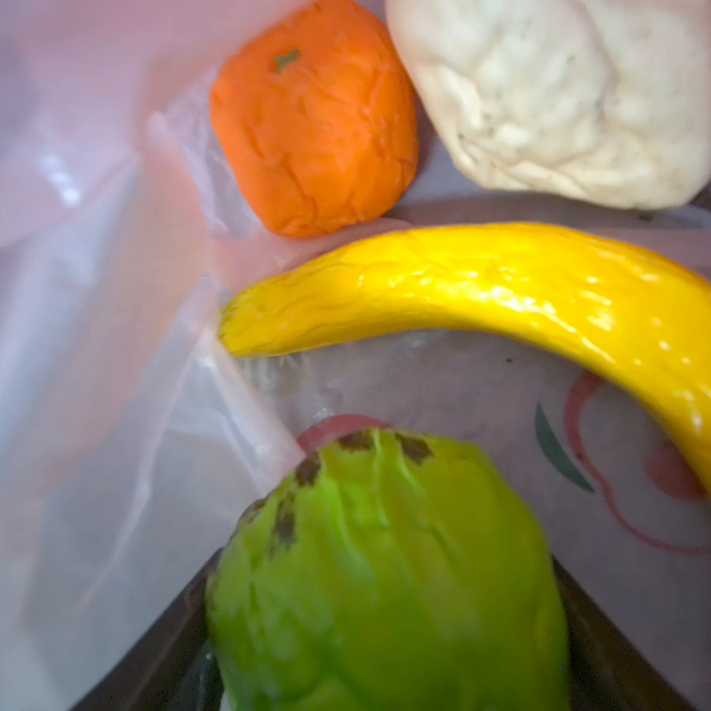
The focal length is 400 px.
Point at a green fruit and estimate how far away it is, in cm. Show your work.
Pixel: (384, 535)
Edge pixels: (216, 569), (553, 569)
Apparent size = 553 − 216 = 337 px
Physical size ≈ 6.4 cm
Distance = focal length × physical size ÷ apparent size = 400 × 6.4 ÷ 337 = 7.6 cm
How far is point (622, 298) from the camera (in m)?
0.088
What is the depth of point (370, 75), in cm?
11.0
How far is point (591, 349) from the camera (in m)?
0.092
